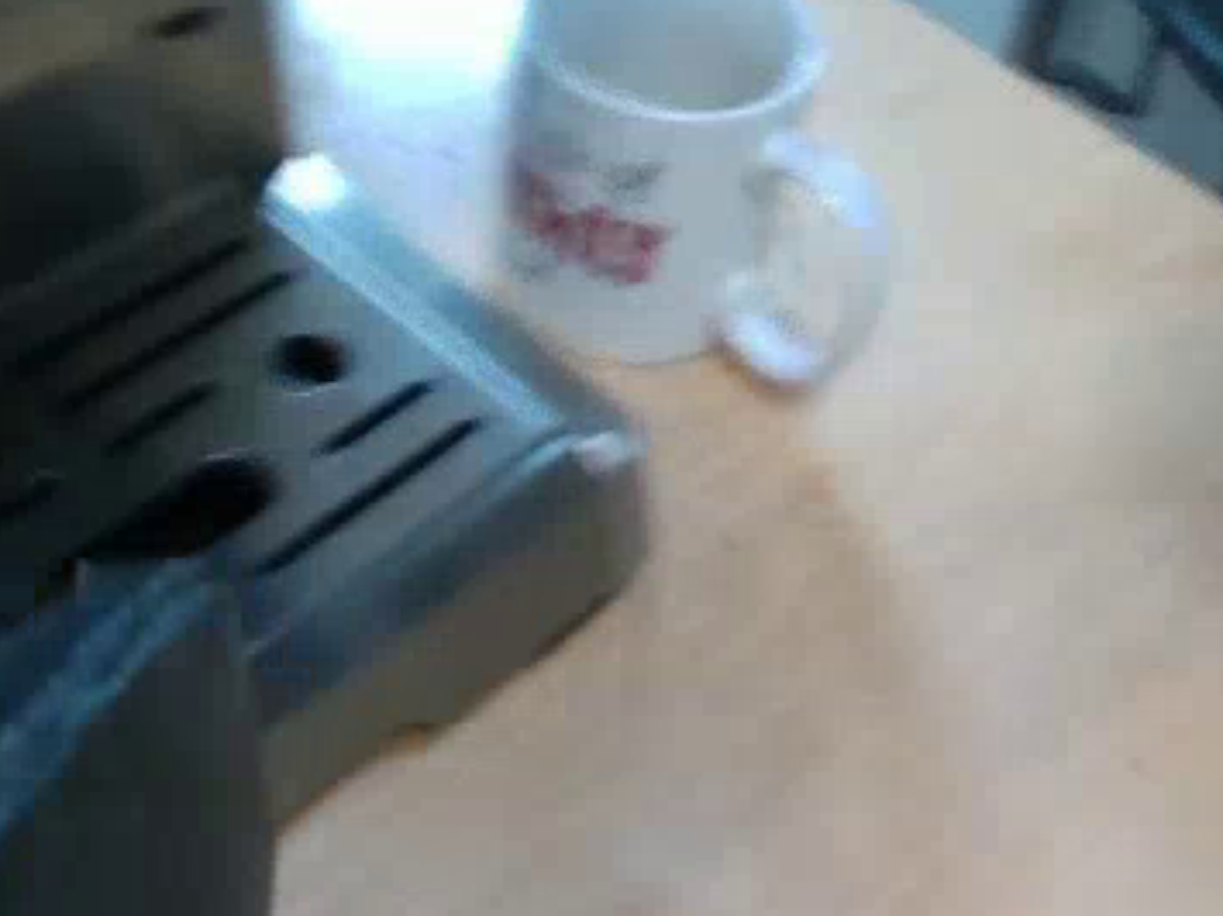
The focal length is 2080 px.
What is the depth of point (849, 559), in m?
0.55
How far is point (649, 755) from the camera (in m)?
0.49
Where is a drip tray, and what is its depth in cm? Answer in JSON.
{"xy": [249, 387], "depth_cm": 47.3}
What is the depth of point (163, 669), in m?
0.10
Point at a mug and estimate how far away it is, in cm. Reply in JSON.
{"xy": [673, 67], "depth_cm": 59.5}
